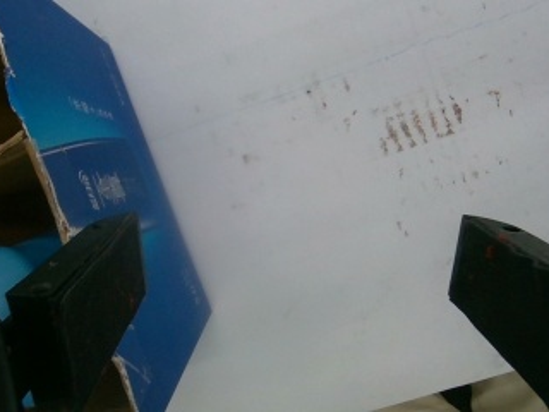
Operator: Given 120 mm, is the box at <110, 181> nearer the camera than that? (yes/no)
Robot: No.
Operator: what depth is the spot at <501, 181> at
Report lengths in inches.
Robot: 12.7 in.
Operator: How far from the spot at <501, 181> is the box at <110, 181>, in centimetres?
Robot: 30.9 cm.
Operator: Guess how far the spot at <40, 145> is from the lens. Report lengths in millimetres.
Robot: 154 mm.
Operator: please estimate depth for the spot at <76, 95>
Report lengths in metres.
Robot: 0.203 m.
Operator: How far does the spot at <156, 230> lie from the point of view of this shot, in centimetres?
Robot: 26.1 cm.
